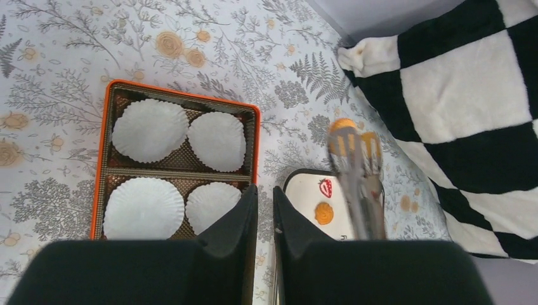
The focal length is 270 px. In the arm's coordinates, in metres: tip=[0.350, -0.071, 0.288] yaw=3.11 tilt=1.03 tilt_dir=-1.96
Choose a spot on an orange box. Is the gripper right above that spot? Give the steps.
Orange box: at (180, 168)
Where the gripper would land: (172, 178)
Error right in the picture ≈ 0.012 m
Error up in the picture ≈ 0.013 m
Picture right, in the arm's axes = (cos(yaw), sin(yaw)) = (cos(3.11), sin(3.11)) = (-1.000, 0.032)
Picture up, in the arm's axes = (-sin(yaw), cos(yaw)) = (-0.032, -1.000)
Move = error right * picture right + error up * picture up = 0.012 * (-1.000, 0.032) + 0.013 * (-0.032, -1.000) = (-0.012, -0.013) m
Target = tip + move = (0.350, -0.071) + (-0.012, -0.013) = (0.338, -0.084) m
Distance to move = sqrt((-0.012)^2 + (-0.013)^2) = 0.018 m
Lined up (within 0.02 m)? 0.018 < 0.02, so yes
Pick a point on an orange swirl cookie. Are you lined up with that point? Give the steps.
Orange swirl cookie: at (323, 211)
Where the gripper would land: (172, 178)
Error right in the picture ≈ 0.282 m
Error up in the picture ≈ -0.064 m
Picture right, in the arm's axes = (cos(yaw), sin(yaw)) = (cos(3.11), sin(3.11)) = (-1.000, 0.032)
Picture up, in the arm's axes = (-sin(yaw), cos(yaw)) = (-0.032, -1.000)
Move = error right * picture right + error up * picture up = 0.282 * (-1.000, 0.032) + (-0.064) * (-0.032, -1.000) = (-0.280, 0.073) m
Target = tip + move = (0.350, -0.071) + (-0.280, 0.073) = (0.070, 0.002) m
Distance to move = sqrt((-0.280)^2 + 0.073^2) = 0.289 m
Lined up (within 0.02 m)? 0.289 >= 0.02, so no
